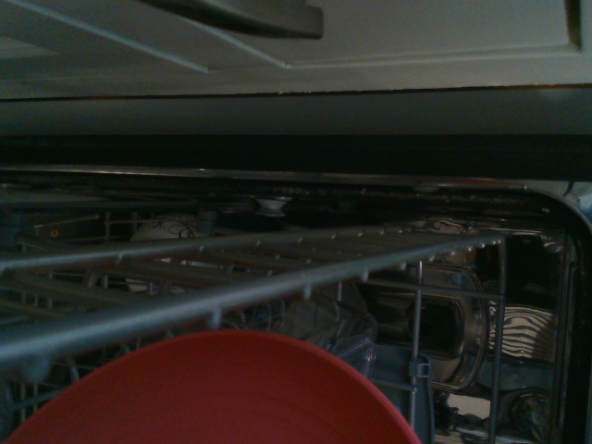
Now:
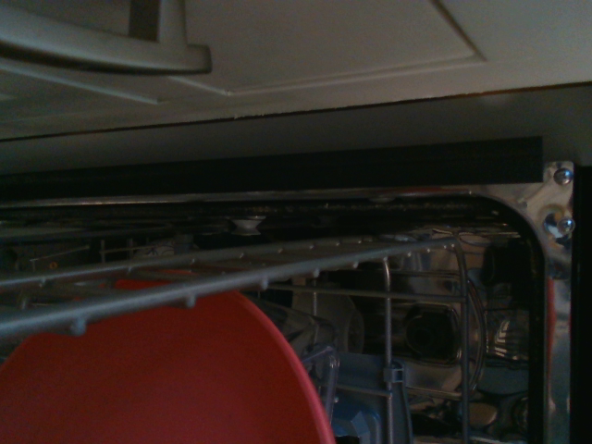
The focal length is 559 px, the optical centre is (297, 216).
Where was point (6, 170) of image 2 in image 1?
[19, 132]
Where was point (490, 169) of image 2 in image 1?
[552, 165]
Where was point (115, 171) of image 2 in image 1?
[139, 141]
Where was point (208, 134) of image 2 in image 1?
[245, 109]
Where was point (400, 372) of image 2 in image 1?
[426, 367]
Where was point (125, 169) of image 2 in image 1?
[150, 140]
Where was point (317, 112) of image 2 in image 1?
[368, 93]
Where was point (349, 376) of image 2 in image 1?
[370, 367]
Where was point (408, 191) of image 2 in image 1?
[457, 183]
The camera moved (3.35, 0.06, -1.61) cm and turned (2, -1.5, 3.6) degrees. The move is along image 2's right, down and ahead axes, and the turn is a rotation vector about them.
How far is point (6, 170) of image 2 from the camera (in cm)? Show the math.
Match in image 1: (19, 132)
Lens distortion: small
Corrected for the turn = (19, 132) rotated by (-2, 1.5, -3.6) degrees = (34, 170)
Disparity in x = 34 - 6 = 28 px
Pixels from centre = 34 - 297 = -263 px
Depth = (focal length · move right - pixels from centre · move ahead) / disparity = (559 · 3.35 - (-263) · (-1.61)) / 28 = (1872.65 - 423.43) / 28 = 1449.22 / 28 = 51.8 cm
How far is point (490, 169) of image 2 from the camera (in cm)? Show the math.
Match in image 1: (552, 165)
Lens distortion: small
Corrected for the turn = (552, 165) rotated by (-2, 1.5, -3.6) degrees = (566, 168)
Disparity in x = 566 - 490 = 76 px
Pixels from centre = 566 - 297 = 269 px
Depth = (focal length · move right - pixels from centre · move ahead) / disparity = (559 · 3.35 - 269 · (-1.61)) / 76 = (1872.65 - (-433.09)) / 76 = 2305.74 / 76 = 30.3 cm
